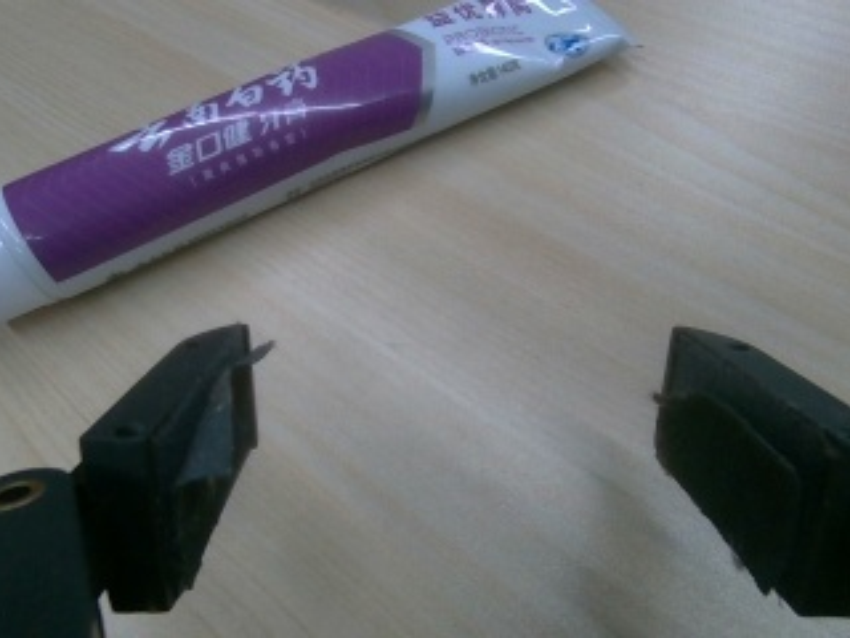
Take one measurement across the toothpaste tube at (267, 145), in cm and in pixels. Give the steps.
Actual size ≈ 3.0 cm
Edge pixels: (241, 86), (290, 198)
Apparent size = sqrt((290 - 241)^2 + (198 - 86)^2) = 122 px
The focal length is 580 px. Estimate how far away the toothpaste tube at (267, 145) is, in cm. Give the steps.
Depth = focal length * actual size / apparent size = 580 * 3.0 / 122 = 14.3 cm
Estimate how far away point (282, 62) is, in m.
0.195
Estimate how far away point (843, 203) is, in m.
0.146
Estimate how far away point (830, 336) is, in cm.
12.9
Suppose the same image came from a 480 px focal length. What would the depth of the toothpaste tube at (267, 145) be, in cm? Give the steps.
Depth = focal length * actual size / apparent size = 480 * 3.0 / 122 = 11.8 cm
